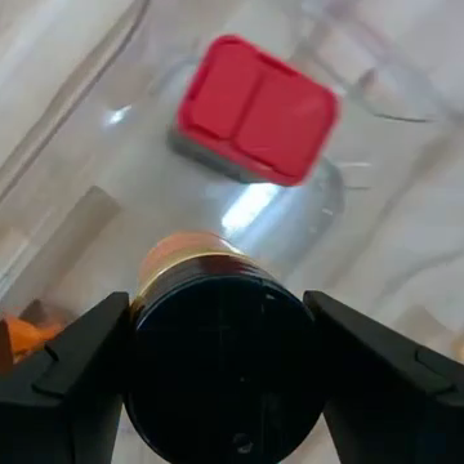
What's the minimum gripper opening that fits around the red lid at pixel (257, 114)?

Maybe 6 centimeters.

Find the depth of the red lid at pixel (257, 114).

I'd estimate 18 centimeters.

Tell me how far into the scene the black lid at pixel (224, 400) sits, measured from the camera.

Somewhere near 9 centimeters.

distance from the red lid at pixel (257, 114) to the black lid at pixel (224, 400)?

It's about 13 centimeters.

